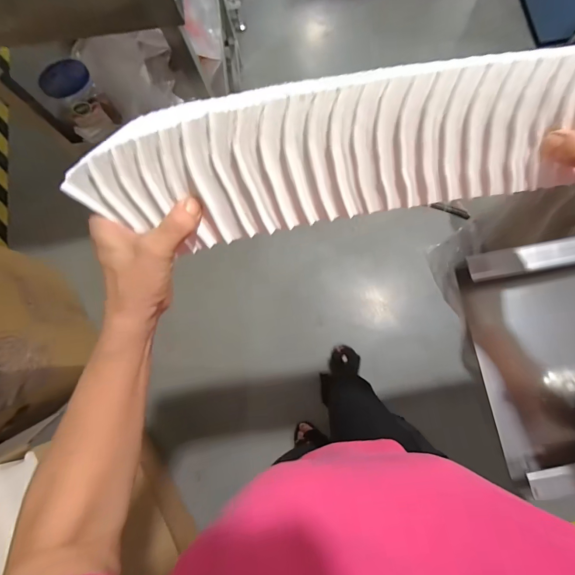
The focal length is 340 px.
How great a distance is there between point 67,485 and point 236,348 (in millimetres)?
1262

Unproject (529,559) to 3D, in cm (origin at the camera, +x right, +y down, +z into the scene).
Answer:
(13.9, 15.7, 17.5)

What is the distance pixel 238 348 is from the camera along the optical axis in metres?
1.539

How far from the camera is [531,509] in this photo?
21.0 cm

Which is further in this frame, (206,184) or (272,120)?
(206,184)

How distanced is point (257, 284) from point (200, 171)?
4.226 ft

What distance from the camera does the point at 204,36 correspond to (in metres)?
1.118

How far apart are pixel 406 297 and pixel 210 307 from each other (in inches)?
33.93

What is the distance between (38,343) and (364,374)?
3.899 ft

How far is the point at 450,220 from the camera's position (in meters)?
1.358

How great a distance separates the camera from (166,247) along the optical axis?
285mm

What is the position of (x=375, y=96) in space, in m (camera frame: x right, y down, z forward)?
(0.065, -0.139, 0.242)

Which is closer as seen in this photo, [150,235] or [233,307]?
[150,235]

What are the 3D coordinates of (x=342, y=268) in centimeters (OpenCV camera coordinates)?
(26.6, -8.2, 155.7)

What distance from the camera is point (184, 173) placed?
11.00 inches

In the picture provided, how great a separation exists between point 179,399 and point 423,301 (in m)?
1.101

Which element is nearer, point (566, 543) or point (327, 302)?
point (566, 543)

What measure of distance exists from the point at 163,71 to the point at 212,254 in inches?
25.50

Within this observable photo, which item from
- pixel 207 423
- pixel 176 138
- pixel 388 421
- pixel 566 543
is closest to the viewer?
pixel 566 543

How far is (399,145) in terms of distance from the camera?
259mm

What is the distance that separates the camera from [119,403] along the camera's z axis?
30.3 centimetres

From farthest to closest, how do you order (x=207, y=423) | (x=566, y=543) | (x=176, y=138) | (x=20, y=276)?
(x=207, y=423) → (x=20, y=276) → (x=176, y=138) → (x=566, y=543)

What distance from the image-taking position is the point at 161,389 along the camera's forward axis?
136.9 centimetres
